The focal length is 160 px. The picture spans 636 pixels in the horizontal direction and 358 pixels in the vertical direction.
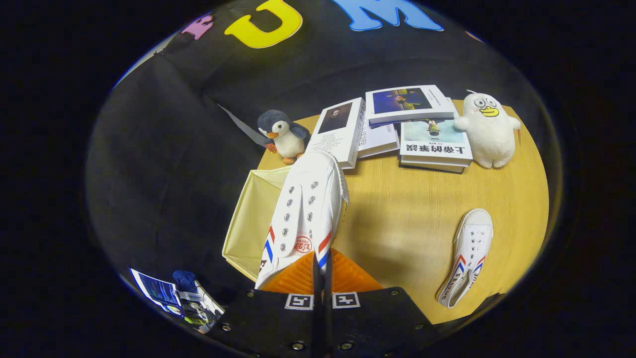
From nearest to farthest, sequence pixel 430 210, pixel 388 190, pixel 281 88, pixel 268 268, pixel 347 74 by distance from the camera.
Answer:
pixel 268 268 → pixel 430 210 → pixel 388 190 → pixel 347 74 → pixel 281 88

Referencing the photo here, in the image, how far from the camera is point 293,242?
13.7 cm

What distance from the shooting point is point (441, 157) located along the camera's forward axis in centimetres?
27.0

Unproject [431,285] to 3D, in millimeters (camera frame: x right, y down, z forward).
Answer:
(220, 233, 214)

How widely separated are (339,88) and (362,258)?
0.678 meters

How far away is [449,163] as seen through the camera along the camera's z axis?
27.7 centimetres

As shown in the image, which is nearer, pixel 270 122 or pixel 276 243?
pixel 276 243

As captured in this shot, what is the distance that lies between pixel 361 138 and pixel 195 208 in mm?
997

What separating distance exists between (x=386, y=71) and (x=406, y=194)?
48.6cm

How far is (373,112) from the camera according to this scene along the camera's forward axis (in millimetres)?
377

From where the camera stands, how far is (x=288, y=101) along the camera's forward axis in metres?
0.677

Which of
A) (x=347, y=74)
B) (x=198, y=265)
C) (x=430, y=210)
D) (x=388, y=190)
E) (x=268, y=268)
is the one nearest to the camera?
(x=268, y=268)

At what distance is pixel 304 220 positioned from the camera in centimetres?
14.9

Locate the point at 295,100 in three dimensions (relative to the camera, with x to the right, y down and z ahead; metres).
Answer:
(-0.135, -0.459, 0.668)

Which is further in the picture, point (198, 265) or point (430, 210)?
point (198, 265)

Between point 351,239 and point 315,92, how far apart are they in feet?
2.164

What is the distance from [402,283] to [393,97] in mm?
541

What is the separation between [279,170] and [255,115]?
709 mm

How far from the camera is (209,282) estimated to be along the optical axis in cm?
71.2

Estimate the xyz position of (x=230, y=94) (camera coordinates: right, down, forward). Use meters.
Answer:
(-0.519, -0.583, 0.662)

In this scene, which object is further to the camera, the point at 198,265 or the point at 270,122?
the point at 198,265

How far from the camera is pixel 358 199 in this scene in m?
0.405

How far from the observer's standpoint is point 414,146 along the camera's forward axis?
0.309 meters
